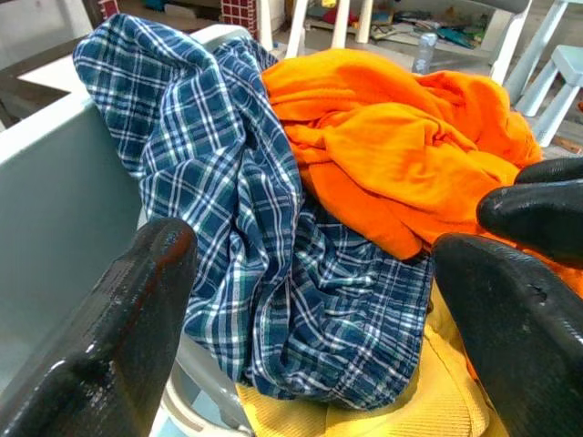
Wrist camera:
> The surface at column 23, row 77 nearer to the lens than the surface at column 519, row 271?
No
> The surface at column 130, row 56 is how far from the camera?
25.4 centimeters
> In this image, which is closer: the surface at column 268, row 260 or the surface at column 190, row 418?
The surface at column 268, row 260
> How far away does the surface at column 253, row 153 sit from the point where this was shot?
21.5 centimeters
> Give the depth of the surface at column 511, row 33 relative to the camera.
71.1 centimeters
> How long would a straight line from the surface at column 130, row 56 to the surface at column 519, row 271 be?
27.0 centimeters
